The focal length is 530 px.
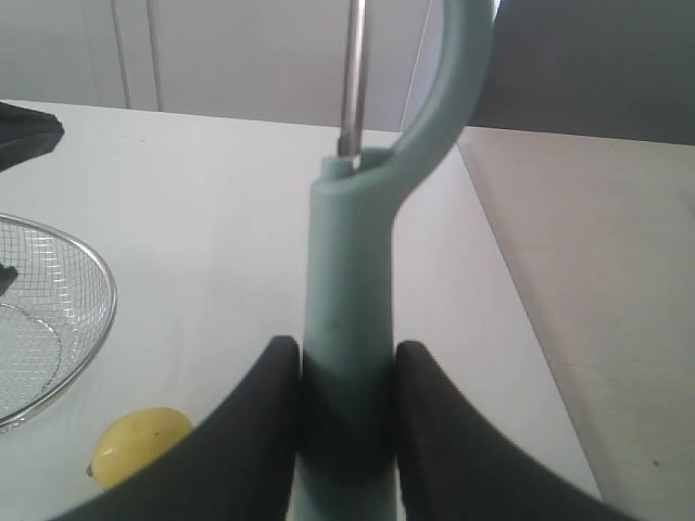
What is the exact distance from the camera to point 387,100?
46.61 inches

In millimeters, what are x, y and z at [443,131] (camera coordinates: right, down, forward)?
(19, -21, 106)

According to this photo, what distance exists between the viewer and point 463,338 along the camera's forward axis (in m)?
0.502

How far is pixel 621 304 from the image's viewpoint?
564mm

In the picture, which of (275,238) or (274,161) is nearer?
(275,238)

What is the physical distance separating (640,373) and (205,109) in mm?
958

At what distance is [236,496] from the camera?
6.4cm

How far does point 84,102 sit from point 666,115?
1.188m

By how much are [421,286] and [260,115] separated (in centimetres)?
75.1

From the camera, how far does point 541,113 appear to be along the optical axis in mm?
1076

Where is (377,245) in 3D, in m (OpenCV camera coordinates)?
(0.006, 0.002, 0.104)

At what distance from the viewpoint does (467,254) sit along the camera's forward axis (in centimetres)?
59.2

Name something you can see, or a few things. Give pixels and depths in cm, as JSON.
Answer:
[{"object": "pale teal peeler", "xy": [358, 238], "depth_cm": 10.2}]

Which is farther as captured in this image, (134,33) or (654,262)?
(134,33)

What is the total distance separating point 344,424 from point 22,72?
124.1 cm

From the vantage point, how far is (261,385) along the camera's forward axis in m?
0.092

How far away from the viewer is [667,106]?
1067 mm

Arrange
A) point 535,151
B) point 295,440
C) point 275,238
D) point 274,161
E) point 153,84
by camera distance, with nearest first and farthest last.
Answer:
point 295,440, point 275,238, point 274,161, point 535,151, point 153,84
